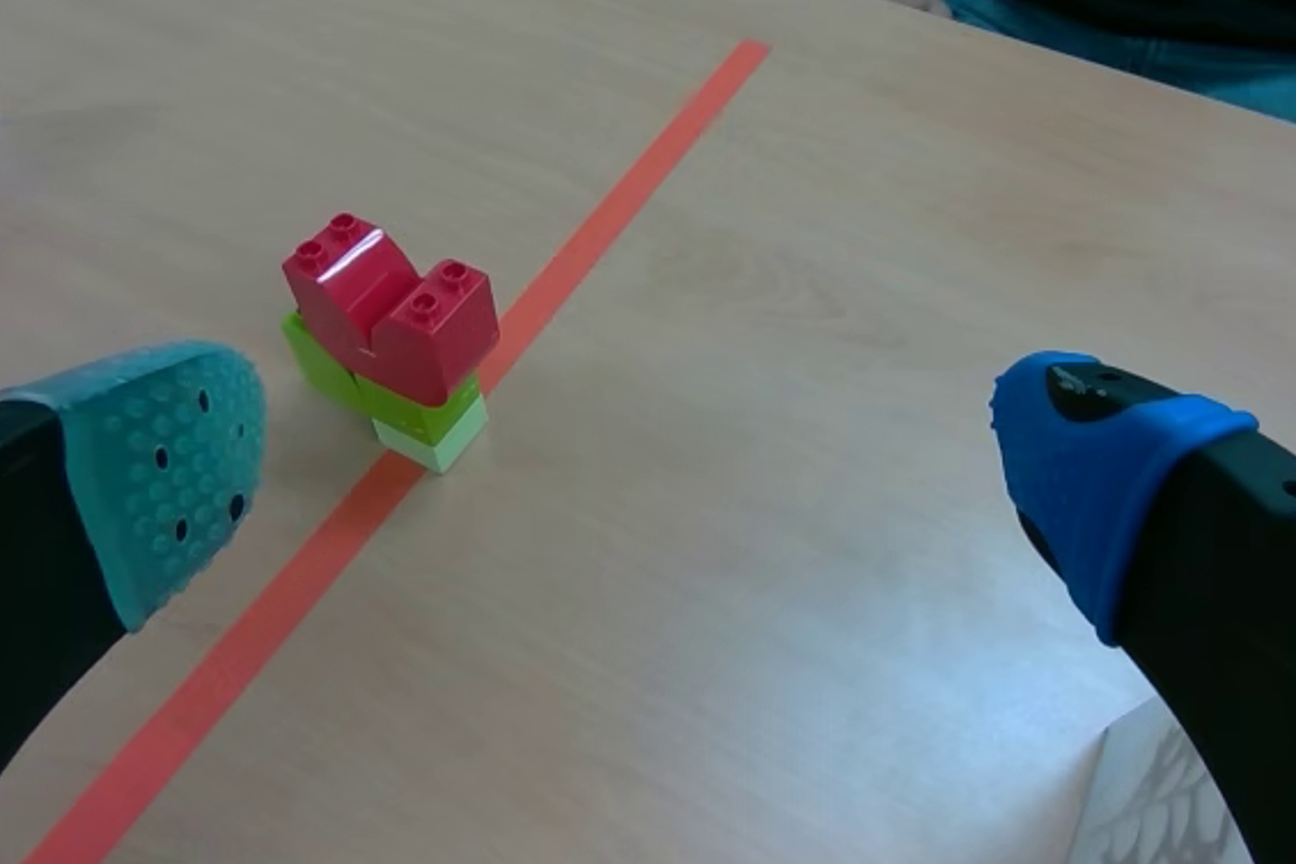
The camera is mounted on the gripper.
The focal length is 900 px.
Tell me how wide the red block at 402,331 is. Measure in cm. About 4 centimetres.
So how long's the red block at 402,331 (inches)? About 3 inches.
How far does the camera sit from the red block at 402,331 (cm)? About 29 centimetres.
